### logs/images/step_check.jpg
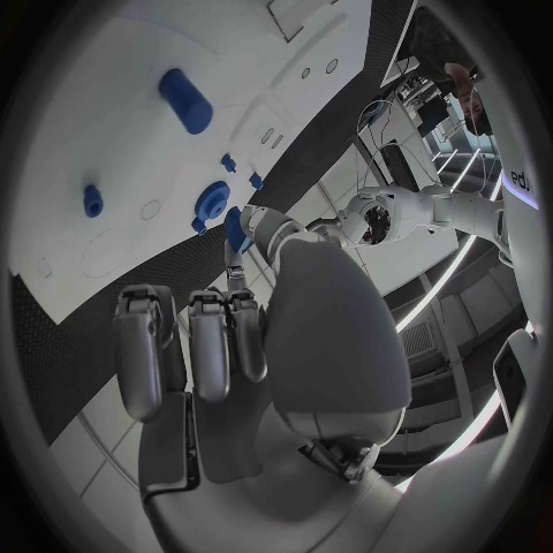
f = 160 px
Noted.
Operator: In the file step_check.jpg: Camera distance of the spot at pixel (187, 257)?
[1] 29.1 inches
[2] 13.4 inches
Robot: 2
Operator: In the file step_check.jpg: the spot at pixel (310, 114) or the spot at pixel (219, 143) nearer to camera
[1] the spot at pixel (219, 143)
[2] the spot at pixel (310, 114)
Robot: 1
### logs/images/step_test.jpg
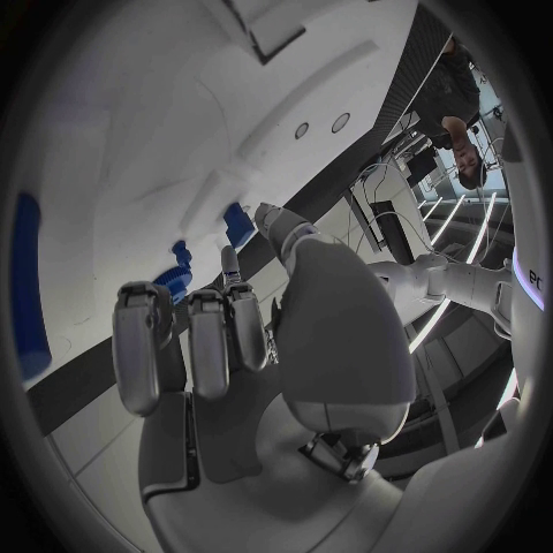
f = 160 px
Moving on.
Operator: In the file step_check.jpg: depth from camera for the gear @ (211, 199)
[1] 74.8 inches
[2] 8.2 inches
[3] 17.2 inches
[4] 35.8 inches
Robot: 2
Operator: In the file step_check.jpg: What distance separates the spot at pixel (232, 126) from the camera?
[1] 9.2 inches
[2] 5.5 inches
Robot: 2
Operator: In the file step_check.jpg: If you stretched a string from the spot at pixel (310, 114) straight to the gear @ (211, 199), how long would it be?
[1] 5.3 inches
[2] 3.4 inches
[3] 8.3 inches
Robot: 3
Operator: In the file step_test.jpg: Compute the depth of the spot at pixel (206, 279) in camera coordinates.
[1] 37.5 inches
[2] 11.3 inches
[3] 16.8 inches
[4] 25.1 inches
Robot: 2
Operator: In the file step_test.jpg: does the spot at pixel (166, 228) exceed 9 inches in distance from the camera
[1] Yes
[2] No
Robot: 2
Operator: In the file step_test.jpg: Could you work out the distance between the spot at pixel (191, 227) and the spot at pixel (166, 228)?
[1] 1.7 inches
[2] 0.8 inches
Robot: 2
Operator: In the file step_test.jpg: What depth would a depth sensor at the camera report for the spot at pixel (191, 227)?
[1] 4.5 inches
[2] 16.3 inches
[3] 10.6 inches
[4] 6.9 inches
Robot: 1
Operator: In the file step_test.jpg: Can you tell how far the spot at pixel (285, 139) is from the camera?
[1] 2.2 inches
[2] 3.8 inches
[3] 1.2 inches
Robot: 2
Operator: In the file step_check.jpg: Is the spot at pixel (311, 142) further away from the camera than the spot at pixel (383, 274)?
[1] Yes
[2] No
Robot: 2
